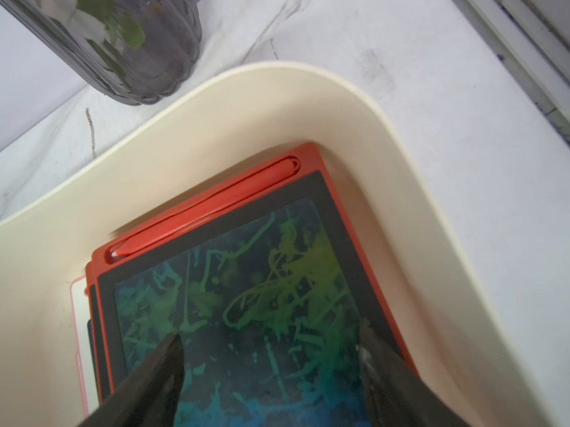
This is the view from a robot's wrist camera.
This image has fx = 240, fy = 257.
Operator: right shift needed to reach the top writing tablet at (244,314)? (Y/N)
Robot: N
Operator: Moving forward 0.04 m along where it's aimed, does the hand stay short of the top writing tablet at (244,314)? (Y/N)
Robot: N
